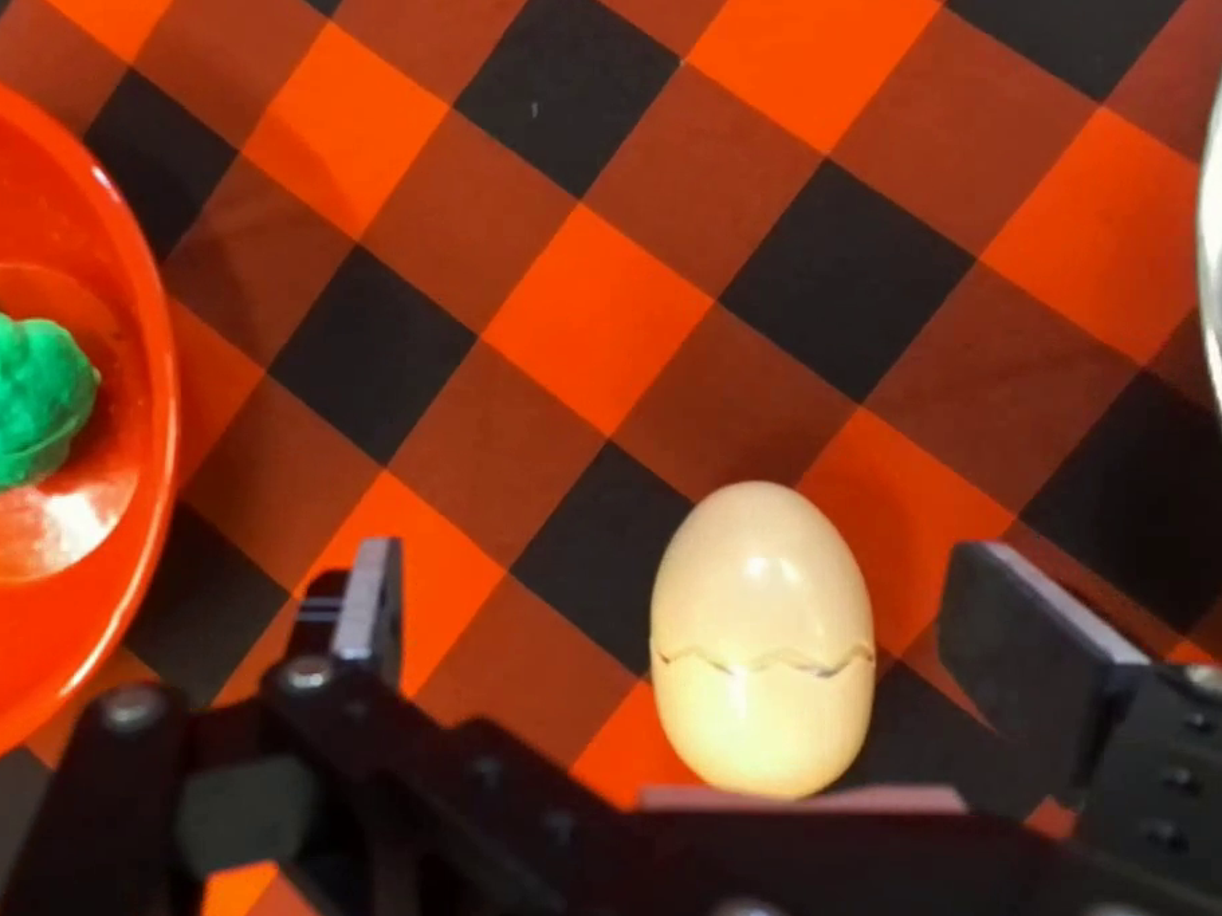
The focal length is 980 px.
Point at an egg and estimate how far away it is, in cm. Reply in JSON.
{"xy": [758, 610], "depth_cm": 19.2}
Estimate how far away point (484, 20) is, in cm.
24.6
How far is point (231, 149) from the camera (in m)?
0.261
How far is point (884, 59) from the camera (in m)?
0.227
